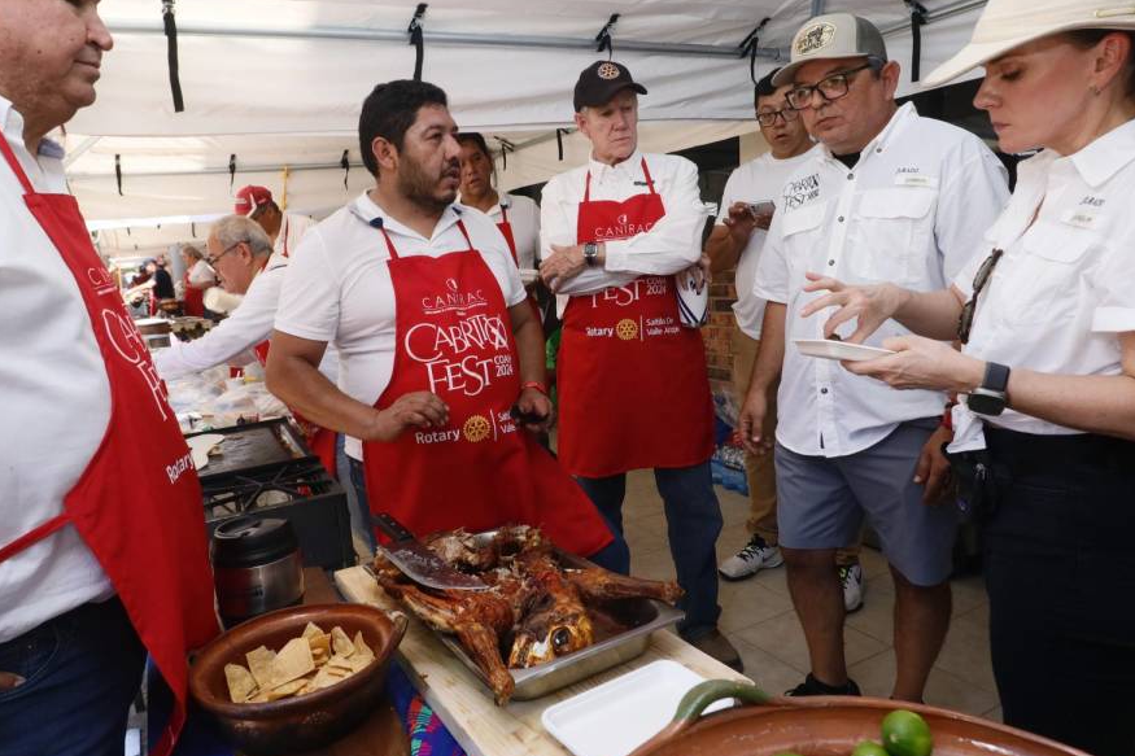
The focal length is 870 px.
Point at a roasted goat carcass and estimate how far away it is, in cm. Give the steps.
Pixel: (516, 601)
Edges: (379, 585), (672, 604)
Apparent span = √((672 - 379)² + (604 - 585)²) = 294 px
True span ≈ 40.3 cm
Depth = focal length · true span / apparent span = 870 · 40.3 / 294 = 119.3 cm
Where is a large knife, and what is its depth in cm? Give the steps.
Pixel: (423, 560)
Edges: (375, 521), (481, 590)
Apparent span = √((481 - 375)² + (590 - 521)²) = 126 px
True span ≈ 19.1 cm
Depth = focal length · true span / apparent span = 870 · 19.1 / 126 = 131.9 cm
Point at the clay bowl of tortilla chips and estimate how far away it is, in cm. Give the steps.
Pixel: (297, 674)
Edges: (200, 707), (406, 630)
Apparent span = √((406 - 200)² + (707 - 630)²) = 220 px
True span ≈ 27.9 cm
Depth = focal length · true span / apparent span = 870 · 27.9 / 220 = 110.3 cm
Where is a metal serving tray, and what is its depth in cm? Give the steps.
Pixel: (583, 658)
Edges: (480, 682), (686, 614)
Apparent span = √((686 - 480)² + (682 - 614)²) = 217 px
True span ≈ 27.7 cm
Depth = focal length · true span / apparent span = 870 · 27.7 / 217 = 111.1 cm
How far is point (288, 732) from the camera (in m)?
1.031
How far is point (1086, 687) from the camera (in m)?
1.301
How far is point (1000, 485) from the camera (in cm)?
134.1
